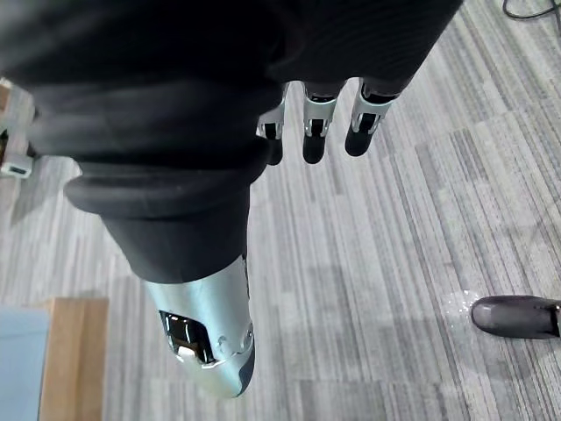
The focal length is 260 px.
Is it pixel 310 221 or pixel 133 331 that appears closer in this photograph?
pixel 310 221

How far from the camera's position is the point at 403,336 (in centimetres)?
54.9

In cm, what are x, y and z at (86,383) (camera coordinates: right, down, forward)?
(-71.4, 62.2, 100.1)

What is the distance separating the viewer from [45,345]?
3.070 feet

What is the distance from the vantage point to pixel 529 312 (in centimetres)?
44.1

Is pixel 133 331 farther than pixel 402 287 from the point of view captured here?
Yes

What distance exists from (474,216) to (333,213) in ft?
0.949

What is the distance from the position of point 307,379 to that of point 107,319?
93.8 cm

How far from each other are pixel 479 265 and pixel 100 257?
4.891 ft

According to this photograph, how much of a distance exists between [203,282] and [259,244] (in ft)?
2.388

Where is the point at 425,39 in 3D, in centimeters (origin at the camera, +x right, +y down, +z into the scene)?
(3.8, -4.6, 6.7)

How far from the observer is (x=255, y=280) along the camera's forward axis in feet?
2.528

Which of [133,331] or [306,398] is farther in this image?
[133,331]

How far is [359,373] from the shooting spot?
57.6 centimetres

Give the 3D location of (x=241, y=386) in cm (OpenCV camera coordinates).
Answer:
(-1.1, 5.5, 8.8)

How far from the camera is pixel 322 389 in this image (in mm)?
608

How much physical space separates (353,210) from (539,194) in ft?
1.127

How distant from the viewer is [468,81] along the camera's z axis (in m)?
0.598

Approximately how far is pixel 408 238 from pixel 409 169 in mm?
159

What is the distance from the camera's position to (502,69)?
0.570 m

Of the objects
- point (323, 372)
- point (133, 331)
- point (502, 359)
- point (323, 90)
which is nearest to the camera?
point (323, 90)

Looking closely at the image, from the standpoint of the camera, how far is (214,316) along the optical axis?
71 mm

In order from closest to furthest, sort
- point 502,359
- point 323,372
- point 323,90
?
point 323,90
point 502,359
point 323,372
